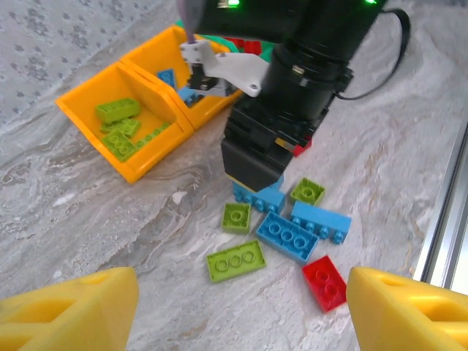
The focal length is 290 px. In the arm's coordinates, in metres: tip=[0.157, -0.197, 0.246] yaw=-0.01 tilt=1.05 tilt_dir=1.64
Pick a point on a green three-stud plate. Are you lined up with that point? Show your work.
Green three-stud plate: at (235, 260)
Going straight down, the gripper lands at: (278, 343)
Gap right in the picture: about -0.042 m
Gap up in the picture: about 0.084 m
Picture right, in the arm's axes = (cos(yaw), sin(yaw)) = (cos(-0.01), sin(-0.01)) = (1.000, -0.010)
Picture up, in the arm's axes = (-sin(yaw), cos(yaw)) = (0.010, 1.000)
Move = gap right * picture right + gap up * picture up = -0.042 * (1.000, -0.010) + 0.084 * (0.010, 1.000) = (-0.041, 0.084) m
Target = tip + move = (0.157, -0.197) + (-0.041, 0.084) = (0.116, -0.113) m
Distance to move = sqrt((-0.041)^2 + 0.084^2) = 0.093 m
Lined up (within 0.02 m)? 0.093 >= 0.02, so no
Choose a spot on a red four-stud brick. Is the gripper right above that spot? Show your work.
Red four-stud brick: at (324, 282)
Going straight down, the gripper lands at: (278, 343)
Gap right in the picture: about 0.051 m
Gap up in the picture: about 0.052 m
Picture right, in the arm's axes = (cos(yaw), sin(yaw)) = (cos(-0.01), sin(-0.01)) = (1.000, -0.010)
Picture up, in the arm's axes = (-sin(yaw), cos(yaw)) = (0.010, 1.000)
Move = gap right * picture right + gap up * picture up = 0.051 * (1.000, -0.010) + 0.052 * (0.010, 1.000) = (0.052, 0.051) m
Target = tip + move = (0.157, -0.197) + (0.052, 0.051) = (0.209, -0.146) m
Distance to move = sqrt(0.052^2 + 0.051^2) = 0.073 m
Lined up (within 0.02 m)? 0.073 >= 0.02, so no
